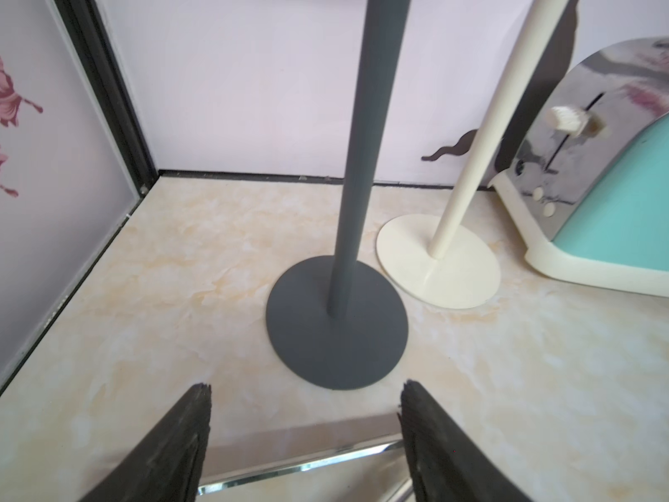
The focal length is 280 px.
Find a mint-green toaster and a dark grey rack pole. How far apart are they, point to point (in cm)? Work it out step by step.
Mint-green toaster: pixel (598, 187), depth ≈ 25.1 cm
Dark grey rack pole: pixel (336, 318), depth ≈ 27.0 cm
Gap in the image plane ≈ 26.0 cm
Depth gap = 27.0 − 25.1 = 1.9 cm
Distance = √(gap in the image plane² + depth gap²) = √(26.0² + 1.9²) = 26.1 cm
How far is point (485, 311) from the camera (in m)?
0.283
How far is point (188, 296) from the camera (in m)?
0.285
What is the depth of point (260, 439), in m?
0.204
